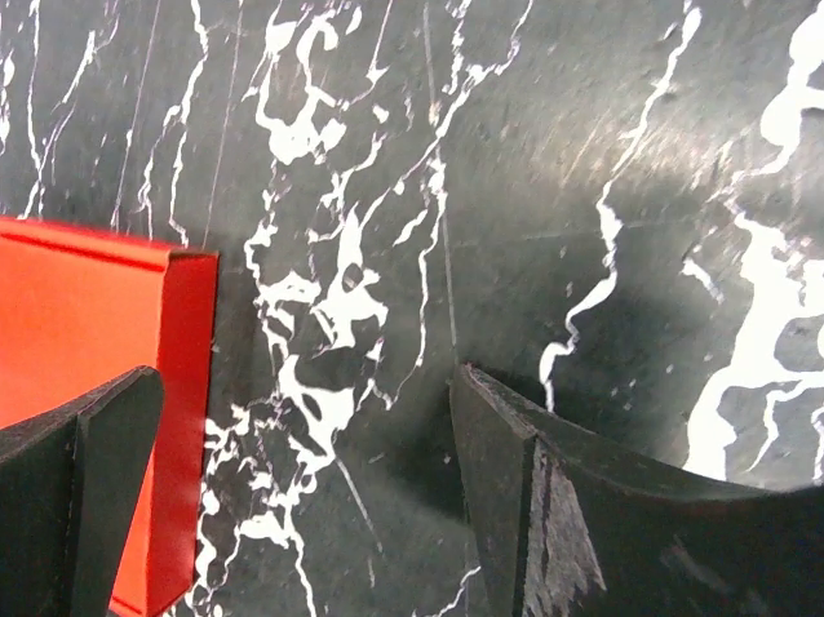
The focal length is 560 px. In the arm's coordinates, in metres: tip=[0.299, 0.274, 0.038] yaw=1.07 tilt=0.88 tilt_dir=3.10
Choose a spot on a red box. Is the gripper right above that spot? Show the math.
Red box: pixel (103, 297)
Going straight down, the gripper lands at: (340, 363)
Offset right in the picture ≈ -0.068 m
Offset up in the picture ≈ 0.020 m
Picture right, in the arm's axes = (cos(yaw), sin(yaw)) = (cos(1.07), sin(1.07)) = (0.480, 0.877)
Picture up, in the arm's axes = (-sin(yaw), cos(yaw)) = (-0.877, 0.480)
Move = offset right × picture right + offset up × picture up = -0.068 × (0.480, 0.877) + 0.020 × (-0.877, 0.480) = (-0.050, -0.050) m
New position = tip + move = (0.299, 0.274) + (-0.050, -0.050) = (0.249, 0.224) m
Distance to move = √((-0.050)² + (-0.050)²) = 0.071 m
Lined up (within 0.02 m)? 0.071 ≥ 0.02, so no
